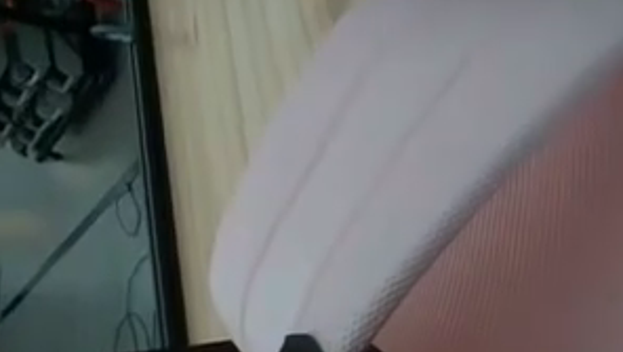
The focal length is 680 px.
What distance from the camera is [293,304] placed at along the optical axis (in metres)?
0.108

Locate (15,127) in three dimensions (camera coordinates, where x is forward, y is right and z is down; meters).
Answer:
(3.493, -1.534, -0.249)

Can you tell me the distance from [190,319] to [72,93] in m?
2.939

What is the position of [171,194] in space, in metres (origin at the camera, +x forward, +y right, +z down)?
(0.627, -0.130, 0.018)

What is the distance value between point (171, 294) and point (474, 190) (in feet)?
1.732

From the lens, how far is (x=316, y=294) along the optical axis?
104 millimetres

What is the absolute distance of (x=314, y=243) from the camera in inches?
4.34

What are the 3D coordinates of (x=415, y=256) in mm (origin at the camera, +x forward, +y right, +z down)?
(94, 14, 11)

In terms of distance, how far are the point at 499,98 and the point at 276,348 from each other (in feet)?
0.164

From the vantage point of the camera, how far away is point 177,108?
2.090 feet

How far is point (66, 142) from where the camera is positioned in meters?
3.814

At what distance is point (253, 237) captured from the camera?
0.407ft

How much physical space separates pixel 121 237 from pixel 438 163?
10.057ft

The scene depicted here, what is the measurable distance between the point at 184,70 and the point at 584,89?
56.6 centimetres

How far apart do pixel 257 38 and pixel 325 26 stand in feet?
0.274

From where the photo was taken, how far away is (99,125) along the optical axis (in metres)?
3.401

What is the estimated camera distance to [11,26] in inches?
121.96

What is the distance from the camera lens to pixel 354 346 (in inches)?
3.70
